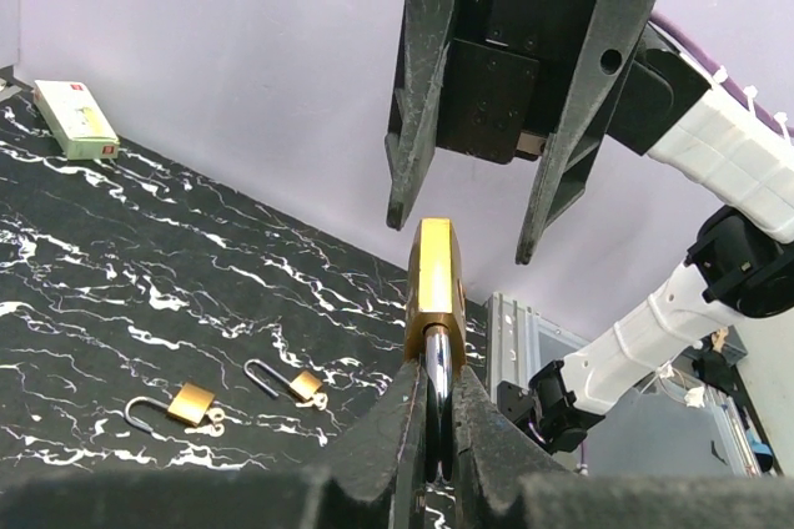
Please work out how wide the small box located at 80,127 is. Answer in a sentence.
The small box located at 80,127 is roughly 6.5 cm across.

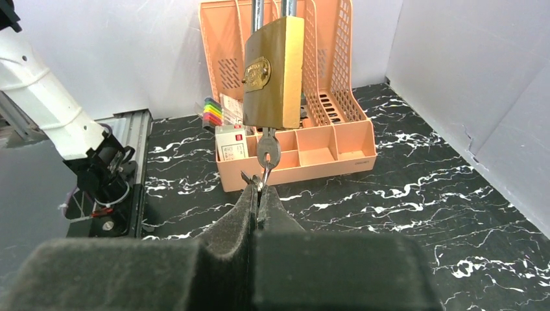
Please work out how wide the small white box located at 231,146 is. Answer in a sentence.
The small white box located at 231,146 is roughly 5.4 cm across.

